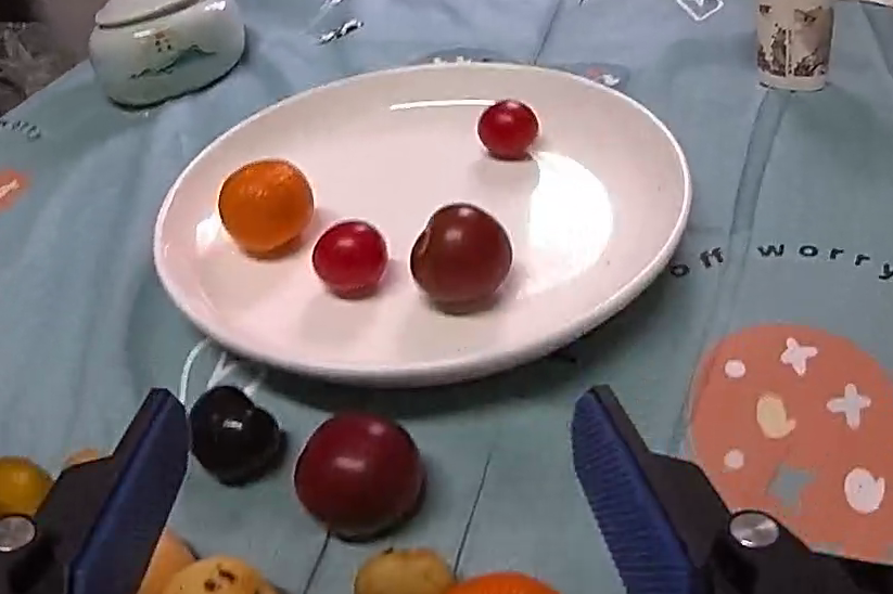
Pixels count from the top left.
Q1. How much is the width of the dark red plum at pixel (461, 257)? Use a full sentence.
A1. The dark red plum at pixel (461, 257) is roughly 0.040 metres across.

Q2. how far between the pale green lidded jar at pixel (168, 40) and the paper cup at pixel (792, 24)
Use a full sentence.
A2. The estimated distance from the paper cup at pixel (792, 24) to the pale green lidded jar at pixel (168, 40) is 0.453 metres.

